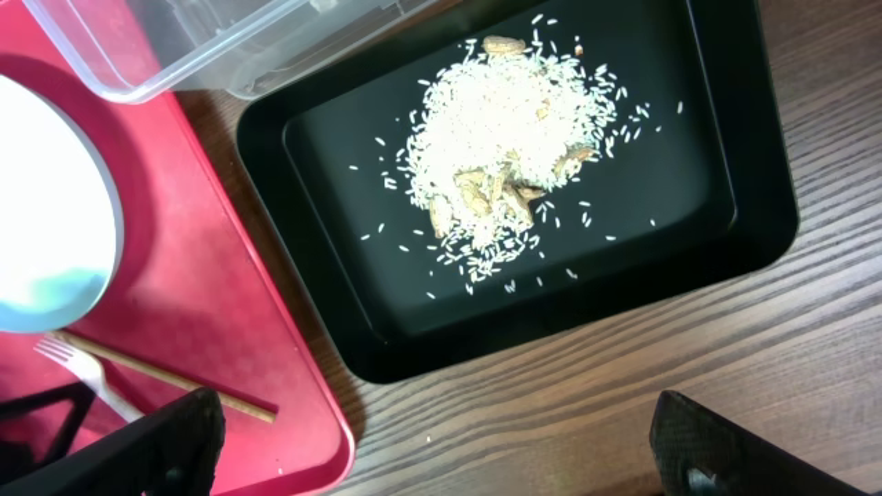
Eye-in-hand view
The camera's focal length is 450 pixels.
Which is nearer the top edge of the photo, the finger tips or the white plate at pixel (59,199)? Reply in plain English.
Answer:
The white plate at pixel (59,199) is nearer the top of the photo than the finger tips.
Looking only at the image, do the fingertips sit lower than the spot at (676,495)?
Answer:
No.
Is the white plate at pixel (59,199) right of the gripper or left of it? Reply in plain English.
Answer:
That's left.
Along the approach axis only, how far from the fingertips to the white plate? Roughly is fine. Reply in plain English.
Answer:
About 22cm, forward only.
